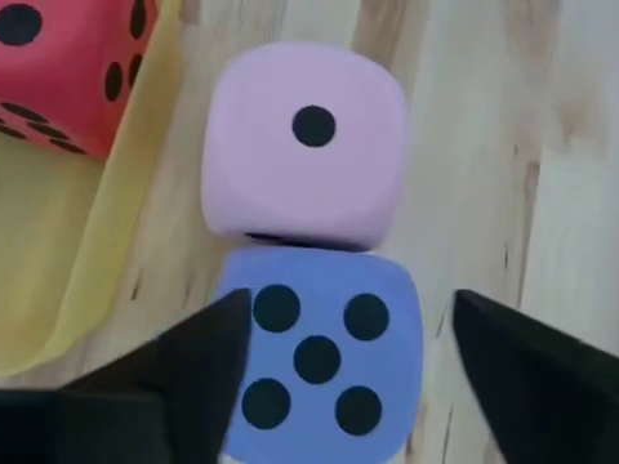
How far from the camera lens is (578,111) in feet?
0.864

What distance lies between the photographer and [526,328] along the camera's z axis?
8.0 centimetres

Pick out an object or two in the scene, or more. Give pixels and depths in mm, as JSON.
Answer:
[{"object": "purple foam cube", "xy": [307, 181], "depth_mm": 158}]

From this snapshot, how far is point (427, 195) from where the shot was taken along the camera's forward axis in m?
0.246

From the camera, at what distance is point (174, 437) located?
0.063m

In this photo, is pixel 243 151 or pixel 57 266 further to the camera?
pixel 57 266

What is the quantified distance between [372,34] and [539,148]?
0.126 m

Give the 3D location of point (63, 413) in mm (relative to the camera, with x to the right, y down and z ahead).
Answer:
(-23, 17, 40)

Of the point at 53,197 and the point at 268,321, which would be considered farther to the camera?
the point at 53,197

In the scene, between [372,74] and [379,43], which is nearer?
[372,74]

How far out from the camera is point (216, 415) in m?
0.081

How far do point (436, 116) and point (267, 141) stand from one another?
0.451 feet

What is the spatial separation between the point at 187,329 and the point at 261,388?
0.075m

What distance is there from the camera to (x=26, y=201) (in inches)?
8.78

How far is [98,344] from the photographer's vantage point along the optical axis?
21.8cm

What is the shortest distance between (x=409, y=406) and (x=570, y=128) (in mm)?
214

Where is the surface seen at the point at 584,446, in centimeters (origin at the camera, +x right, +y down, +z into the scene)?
(4.1, 3.2, 6.1)

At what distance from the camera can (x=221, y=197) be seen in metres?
0.162
